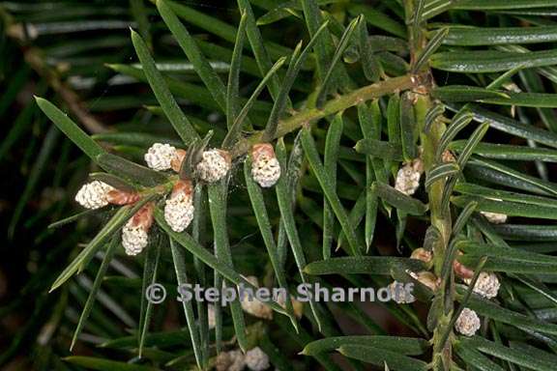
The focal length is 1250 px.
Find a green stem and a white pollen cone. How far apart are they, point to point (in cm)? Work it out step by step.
Green stem: at (331, 109), depth ≈ 29.3 cm
White pollen cone: at (137, 230), depth ≈ 25.6 cm
Difference in the image plane ≈ 4.9 cm
Depth difference = 29.3 - 25.6 = 3.7 cm
Distance = sqrt(difference in the image plane^2 + depth difference^2) = sqrt(4.9^2 + 3.7^2) = 6.1 cm
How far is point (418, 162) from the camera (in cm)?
29.0
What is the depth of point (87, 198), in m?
0.255
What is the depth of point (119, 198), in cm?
25.3
